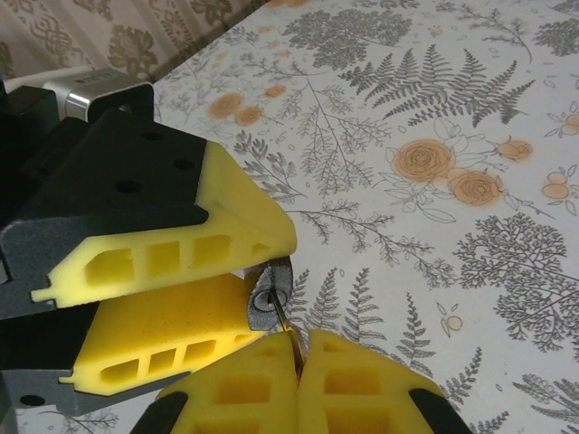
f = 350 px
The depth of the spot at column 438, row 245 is 20.9 centimeters.
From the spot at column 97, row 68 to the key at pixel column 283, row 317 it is 51.2 centimeters.
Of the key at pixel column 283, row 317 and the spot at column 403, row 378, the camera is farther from the key at pixel column 283, row 317.
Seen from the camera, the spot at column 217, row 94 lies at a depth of 38.8 centimeters.
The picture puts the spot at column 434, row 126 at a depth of 26.4 centimeters.
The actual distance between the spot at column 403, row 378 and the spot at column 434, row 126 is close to 23.7 centimeters.
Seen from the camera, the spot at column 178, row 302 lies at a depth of 11.6 centimeters.
